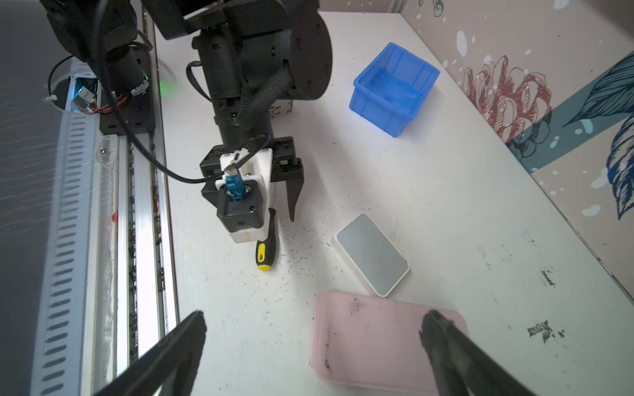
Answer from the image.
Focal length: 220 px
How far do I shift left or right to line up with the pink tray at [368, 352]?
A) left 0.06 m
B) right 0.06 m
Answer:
B
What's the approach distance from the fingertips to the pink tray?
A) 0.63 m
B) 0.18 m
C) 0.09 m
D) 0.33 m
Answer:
C
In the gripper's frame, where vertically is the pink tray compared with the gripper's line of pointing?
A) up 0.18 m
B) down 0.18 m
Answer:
B
